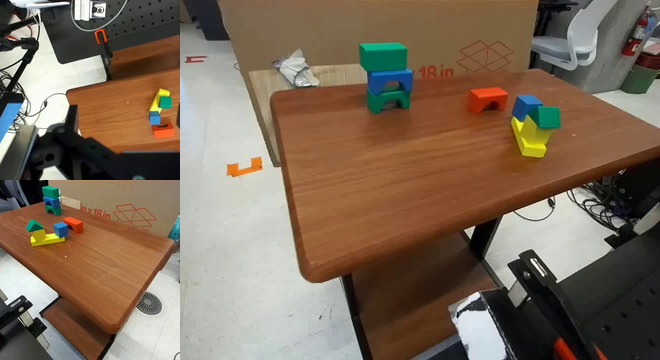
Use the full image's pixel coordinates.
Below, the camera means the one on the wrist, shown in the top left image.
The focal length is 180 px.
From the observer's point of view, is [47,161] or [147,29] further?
[147,29]

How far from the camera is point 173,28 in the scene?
19.90 inches

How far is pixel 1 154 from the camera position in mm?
2191

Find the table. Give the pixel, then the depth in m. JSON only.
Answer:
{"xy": [110, 112], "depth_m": 0.623}

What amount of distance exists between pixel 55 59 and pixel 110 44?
970mm

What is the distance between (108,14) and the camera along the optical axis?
515 millimetres

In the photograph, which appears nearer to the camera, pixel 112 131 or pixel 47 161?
pixel 47 161

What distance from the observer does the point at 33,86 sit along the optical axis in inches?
63.64

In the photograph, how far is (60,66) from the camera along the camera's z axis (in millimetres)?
1485

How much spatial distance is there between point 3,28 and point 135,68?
100.1cm

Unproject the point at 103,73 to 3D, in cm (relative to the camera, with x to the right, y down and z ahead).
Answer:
(11.2, -12.9, 144.4)

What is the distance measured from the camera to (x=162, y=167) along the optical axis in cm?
8.3

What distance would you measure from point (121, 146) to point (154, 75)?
306mm

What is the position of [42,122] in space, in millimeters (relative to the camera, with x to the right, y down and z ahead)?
(-459, 312, 1786)

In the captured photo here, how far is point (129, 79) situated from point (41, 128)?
145.0cm

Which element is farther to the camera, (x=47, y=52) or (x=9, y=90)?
(x=47, y=52)

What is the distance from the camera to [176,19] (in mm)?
491

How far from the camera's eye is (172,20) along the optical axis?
19.45 inches
